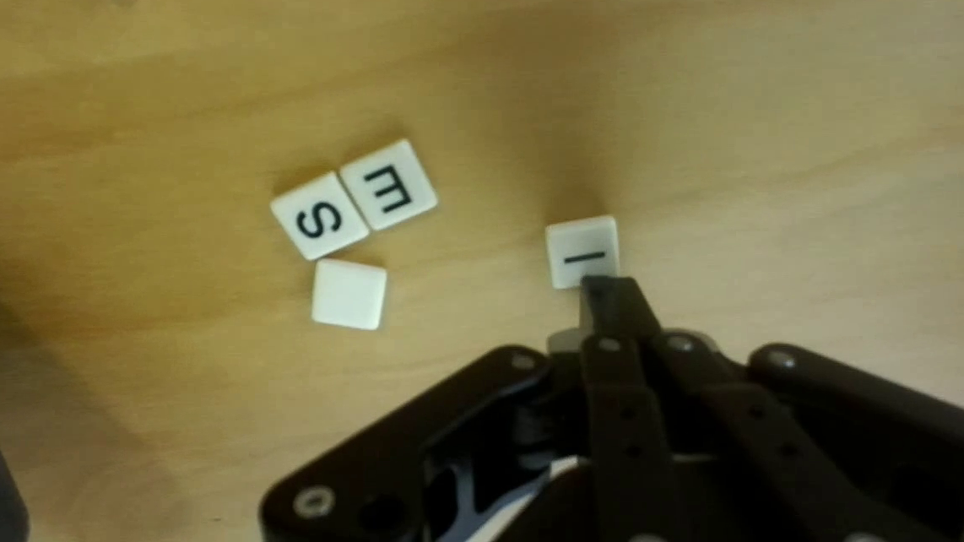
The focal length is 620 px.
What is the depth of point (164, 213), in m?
0.160
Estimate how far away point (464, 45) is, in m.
0.143
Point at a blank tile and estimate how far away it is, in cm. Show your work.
Pixel: (349, 295)
Opposite edges: (313, 289), (384, 300)
Span in the image = sqrt((384 - 313)**2 + (300 - 289)**2) = 72 px
Actual span ~ 1.9 cm
Distance from the camera = focal length * actual span / span in the image = 620 * 1.9 / 72 = 16.4 cm
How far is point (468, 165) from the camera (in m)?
0.158
